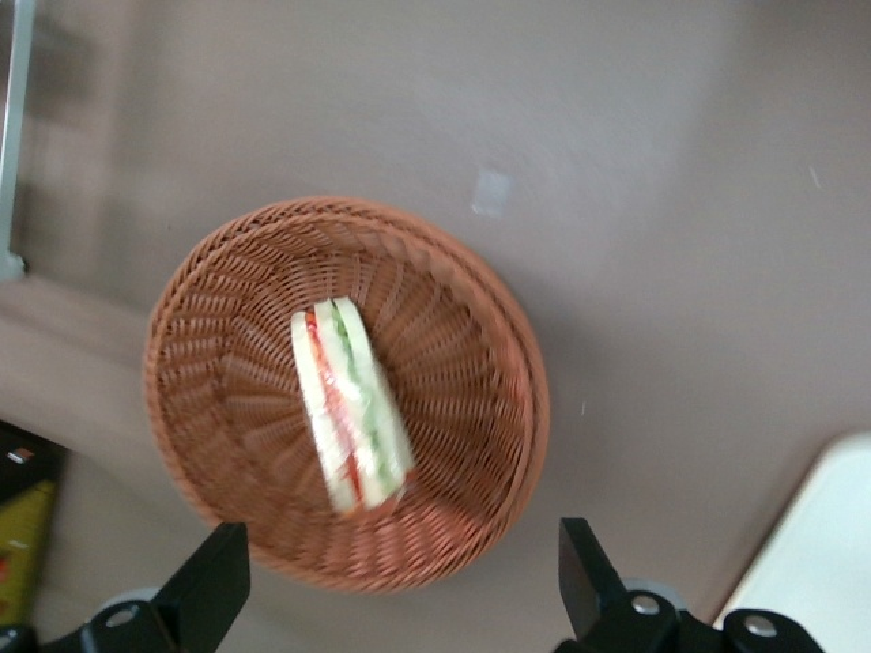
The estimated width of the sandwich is 5.5 centimetres.
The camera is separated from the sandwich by 33.4 centimetres.
